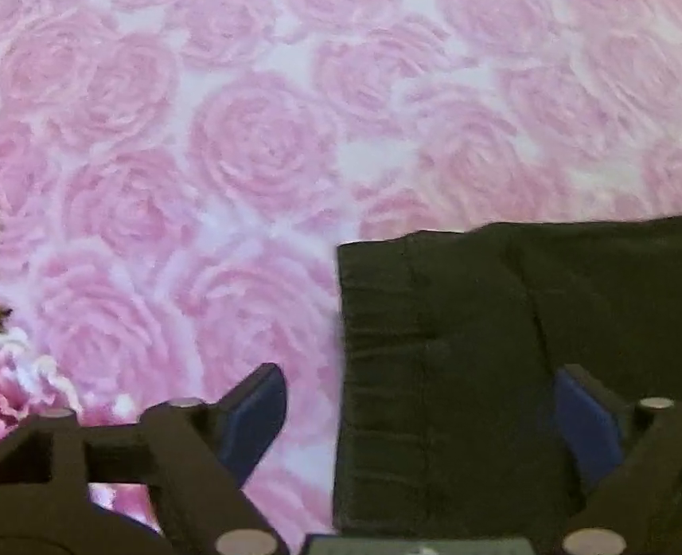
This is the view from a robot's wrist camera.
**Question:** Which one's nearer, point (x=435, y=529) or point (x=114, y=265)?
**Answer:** point (x=435, y=529)

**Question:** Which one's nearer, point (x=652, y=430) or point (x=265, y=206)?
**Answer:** point (x=652, y=430)

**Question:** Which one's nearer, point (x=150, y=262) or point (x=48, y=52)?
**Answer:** point (x=150, y=262)

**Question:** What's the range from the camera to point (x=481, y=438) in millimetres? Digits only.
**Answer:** 282

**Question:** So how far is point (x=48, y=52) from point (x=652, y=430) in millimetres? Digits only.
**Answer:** 586

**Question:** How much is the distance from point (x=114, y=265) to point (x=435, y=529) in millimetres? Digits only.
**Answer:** 278

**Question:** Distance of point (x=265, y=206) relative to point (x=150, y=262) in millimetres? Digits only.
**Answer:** 91

